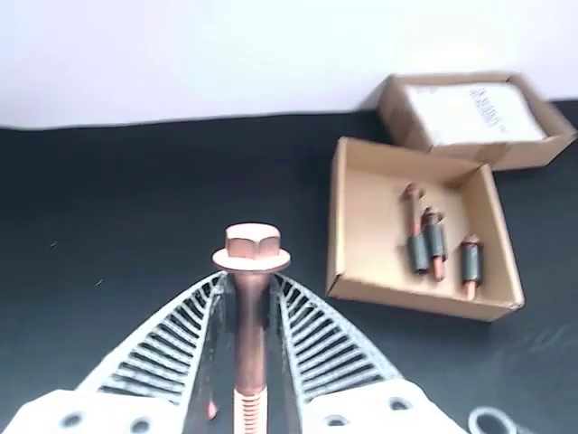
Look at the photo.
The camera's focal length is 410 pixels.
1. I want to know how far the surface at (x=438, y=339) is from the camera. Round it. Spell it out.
Thirty-four centimetres
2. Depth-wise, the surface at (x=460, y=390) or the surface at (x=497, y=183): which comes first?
The surface at (x=460, y=390)
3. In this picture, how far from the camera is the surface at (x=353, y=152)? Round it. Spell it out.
Forty centimetres
